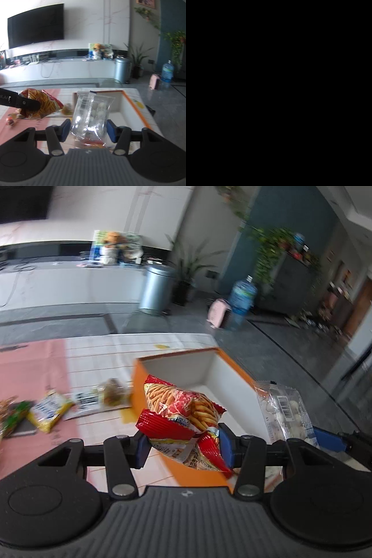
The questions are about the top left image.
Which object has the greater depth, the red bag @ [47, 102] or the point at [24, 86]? point at [24, 86]
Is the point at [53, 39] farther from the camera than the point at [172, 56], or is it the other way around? point at [172, 56]
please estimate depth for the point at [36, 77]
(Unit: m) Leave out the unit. 1.7
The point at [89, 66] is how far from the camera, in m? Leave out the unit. 1.8
